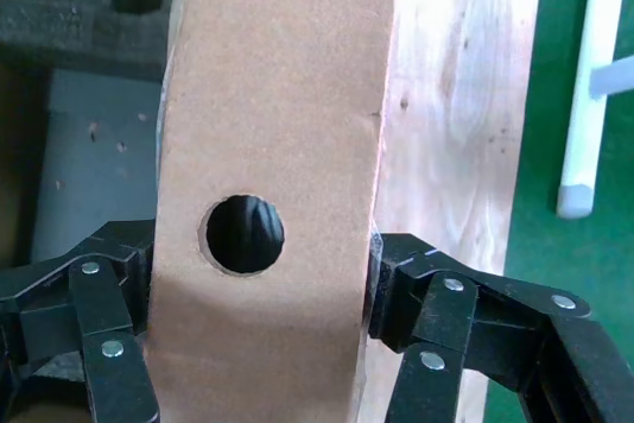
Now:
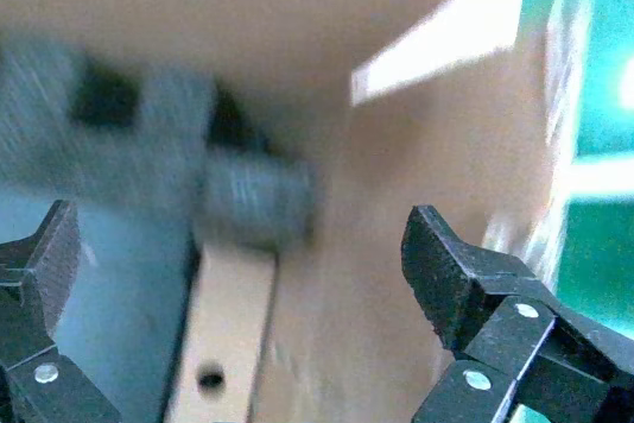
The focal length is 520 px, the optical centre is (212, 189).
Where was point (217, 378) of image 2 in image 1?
[239, 204]
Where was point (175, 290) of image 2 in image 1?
hidden
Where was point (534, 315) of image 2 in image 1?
on the gripper
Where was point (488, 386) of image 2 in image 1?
on the gripper
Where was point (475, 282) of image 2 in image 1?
on the gripper
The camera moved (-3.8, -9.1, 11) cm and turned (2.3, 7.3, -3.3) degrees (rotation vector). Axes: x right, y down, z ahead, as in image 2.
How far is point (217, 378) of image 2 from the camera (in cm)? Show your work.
Same point in image 1: (239, 204)
Lens distortion: small
With the camera's turn undone = (239, 204) rotated by (-2.3, -7.3, 3.3) degrees = (171, 225)
Disparity in y = 225 - 378 = -153 px
Pixels from centre = 225 - 189 = 36 px
Depth = (focal length * move down - pixels from centre * move ahead) / disparity = (520 * (-9.1) - 36 * 11) / (-153) = (-4732 - 396) / (-153) = -5128 / (-153) = 33.5 cm
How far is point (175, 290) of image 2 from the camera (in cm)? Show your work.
Same point in image 1: hidden, so can't triangulate
Estimated depth ≈ 36.3 cm
